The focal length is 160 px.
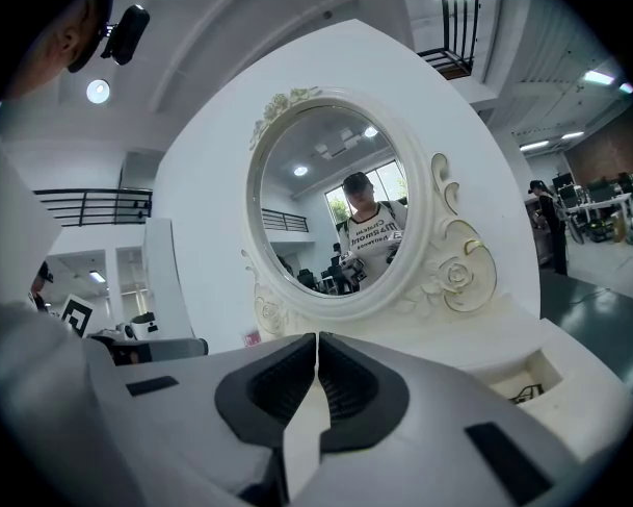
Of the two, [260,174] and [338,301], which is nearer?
[338,301]

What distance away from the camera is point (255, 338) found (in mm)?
391

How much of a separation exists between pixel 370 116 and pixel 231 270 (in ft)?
2.146

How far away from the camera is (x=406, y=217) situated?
27.0 cm

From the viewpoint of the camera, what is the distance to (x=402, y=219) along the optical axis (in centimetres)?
28.1

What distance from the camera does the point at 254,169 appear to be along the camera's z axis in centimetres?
48.1

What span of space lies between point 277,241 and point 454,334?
503mm

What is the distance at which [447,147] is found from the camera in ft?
0.700

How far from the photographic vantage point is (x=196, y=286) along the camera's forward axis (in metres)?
0.770

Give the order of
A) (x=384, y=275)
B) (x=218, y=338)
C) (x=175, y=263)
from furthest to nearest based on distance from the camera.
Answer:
(x=175, y=263), (x=218, y=338), (x=384, y=275)

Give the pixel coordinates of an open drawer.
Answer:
(553, 372)

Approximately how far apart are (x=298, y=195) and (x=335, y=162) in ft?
0.466

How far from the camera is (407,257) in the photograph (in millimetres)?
264

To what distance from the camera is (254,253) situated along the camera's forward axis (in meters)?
0.478

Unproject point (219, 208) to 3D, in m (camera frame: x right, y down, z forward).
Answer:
(-0.398, -0.183, 0.574)

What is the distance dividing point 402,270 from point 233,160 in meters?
0.671

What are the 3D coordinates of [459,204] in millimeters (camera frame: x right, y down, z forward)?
(258, -89, 214)

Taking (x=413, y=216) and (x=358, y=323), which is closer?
(x=413, y=216)
